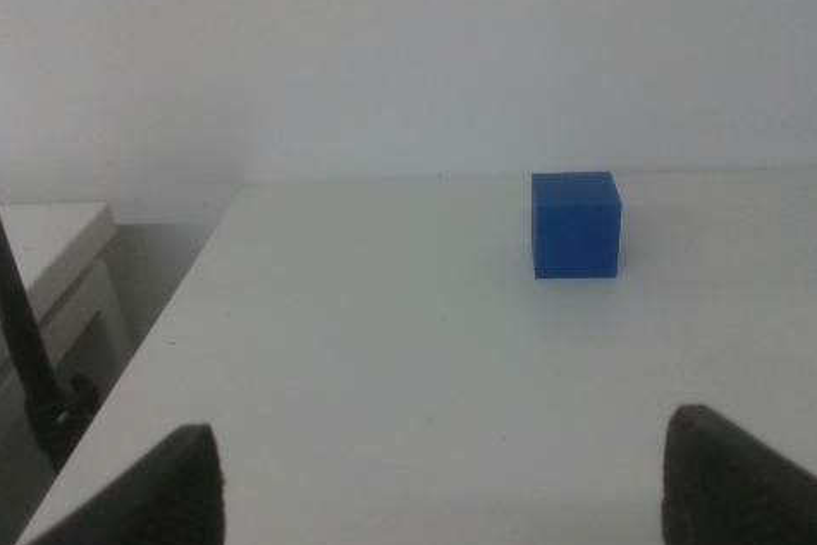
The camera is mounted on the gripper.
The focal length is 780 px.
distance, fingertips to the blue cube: 35.7cm
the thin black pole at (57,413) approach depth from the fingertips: 30.8cm
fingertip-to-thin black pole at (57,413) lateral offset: left by 22.3cm
